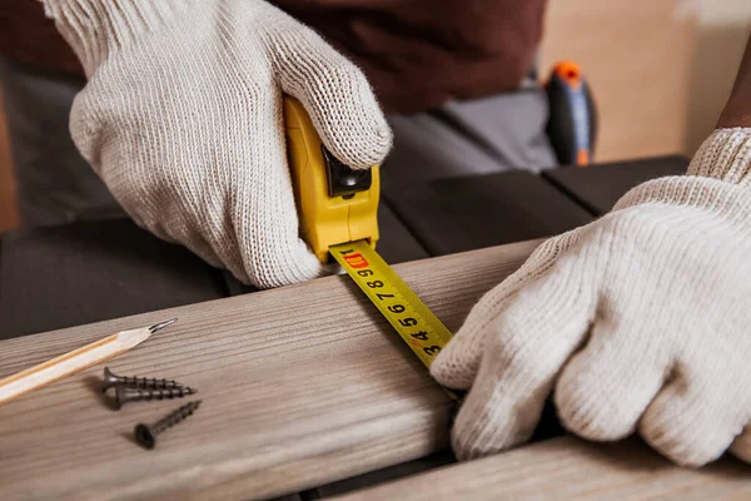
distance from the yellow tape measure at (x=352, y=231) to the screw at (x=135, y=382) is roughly 13.9 centimeters
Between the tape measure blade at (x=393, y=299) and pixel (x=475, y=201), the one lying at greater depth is pixel (x=475, y=201).
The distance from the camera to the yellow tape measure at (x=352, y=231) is 49.0 centimeters.
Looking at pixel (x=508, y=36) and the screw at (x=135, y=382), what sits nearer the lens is the screw at (x=135, y=382).
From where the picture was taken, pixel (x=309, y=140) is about 46.5 centimeters away.
